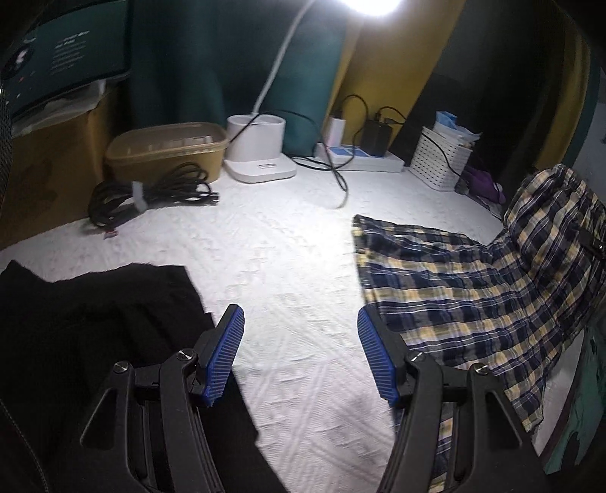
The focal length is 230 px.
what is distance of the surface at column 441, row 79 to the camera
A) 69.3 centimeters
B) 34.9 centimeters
B
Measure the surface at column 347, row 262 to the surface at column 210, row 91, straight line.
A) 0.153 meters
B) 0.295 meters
B
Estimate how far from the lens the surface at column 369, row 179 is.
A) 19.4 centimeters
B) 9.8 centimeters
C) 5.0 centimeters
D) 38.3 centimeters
D
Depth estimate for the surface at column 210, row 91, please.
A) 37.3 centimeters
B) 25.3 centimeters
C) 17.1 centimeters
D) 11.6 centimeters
B
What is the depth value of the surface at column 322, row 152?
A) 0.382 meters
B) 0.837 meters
A
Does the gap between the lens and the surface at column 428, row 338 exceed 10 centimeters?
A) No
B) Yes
B
